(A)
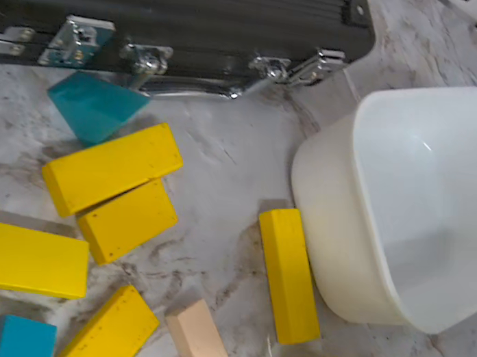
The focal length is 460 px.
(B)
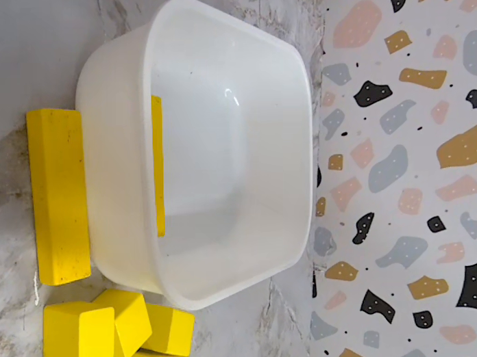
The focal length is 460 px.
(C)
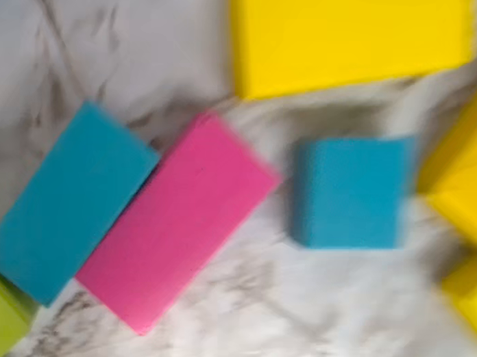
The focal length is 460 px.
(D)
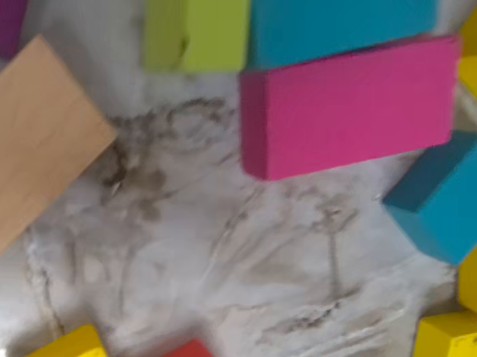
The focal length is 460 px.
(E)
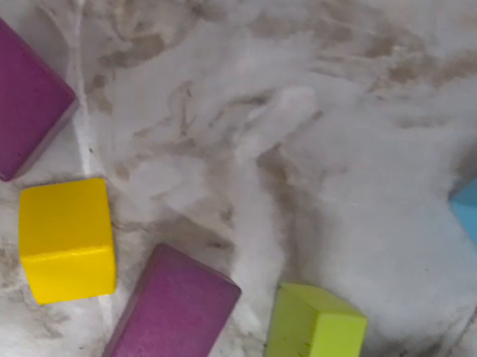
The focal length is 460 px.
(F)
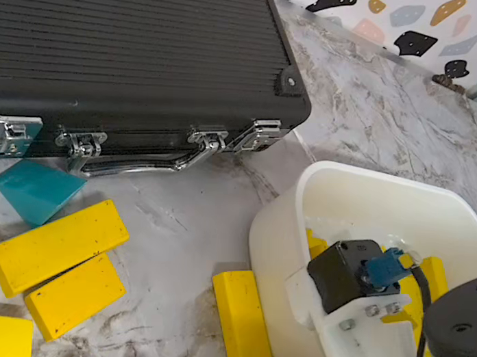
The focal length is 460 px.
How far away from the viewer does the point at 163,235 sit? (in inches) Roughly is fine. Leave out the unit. 13
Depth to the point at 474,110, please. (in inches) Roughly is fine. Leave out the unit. 31
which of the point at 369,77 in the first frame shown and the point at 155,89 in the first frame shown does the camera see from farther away point at 369,77 in the first frame shown
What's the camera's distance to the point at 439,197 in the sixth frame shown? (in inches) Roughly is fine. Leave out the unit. 19
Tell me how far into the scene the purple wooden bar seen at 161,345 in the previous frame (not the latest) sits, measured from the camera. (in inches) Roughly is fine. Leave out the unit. 6
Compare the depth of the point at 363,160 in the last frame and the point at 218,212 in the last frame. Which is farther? point at 363,160 in the last frame
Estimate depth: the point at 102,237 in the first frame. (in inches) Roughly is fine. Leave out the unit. 10
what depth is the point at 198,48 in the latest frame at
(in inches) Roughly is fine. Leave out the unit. 14
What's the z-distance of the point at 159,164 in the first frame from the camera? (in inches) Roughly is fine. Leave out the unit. 11
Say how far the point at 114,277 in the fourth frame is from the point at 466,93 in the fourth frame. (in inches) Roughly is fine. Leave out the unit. 5
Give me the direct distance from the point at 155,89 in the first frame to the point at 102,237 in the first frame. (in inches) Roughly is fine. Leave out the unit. 4
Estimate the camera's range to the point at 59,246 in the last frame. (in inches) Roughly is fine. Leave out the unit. 10
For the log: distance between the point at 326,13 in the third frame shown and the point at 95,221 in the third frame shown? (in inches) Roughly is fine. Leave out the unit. 3
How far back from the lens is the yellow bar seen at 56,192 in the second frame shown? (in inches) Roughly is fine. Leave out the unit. 9
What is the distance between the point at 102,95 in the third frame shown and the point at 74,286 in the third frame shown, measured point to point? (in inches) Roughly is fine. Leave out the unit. 2
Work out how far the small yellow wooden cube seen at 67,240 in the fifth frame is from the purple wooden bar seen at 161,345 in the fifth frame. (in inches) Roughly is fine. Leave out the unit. 2
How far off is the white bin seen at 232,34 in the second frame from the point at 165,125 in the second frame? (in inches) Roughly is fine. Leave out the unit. 3
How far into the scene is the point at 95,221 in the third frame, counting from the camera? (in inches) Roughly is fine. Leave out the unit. 5
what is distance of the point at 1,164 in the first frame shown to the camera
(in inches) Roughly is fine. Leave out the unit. 9
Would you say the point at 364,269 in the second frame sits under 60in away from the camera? yes
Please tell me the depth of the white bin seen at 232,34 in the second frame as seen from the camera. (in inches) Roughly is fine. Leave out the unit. 13
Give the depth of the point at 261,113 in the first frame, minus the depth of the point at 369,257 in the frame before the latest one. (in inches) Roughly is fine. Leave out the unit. 9
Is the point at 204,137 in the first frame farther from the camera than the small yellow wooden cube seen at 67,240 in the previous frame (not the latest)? yes
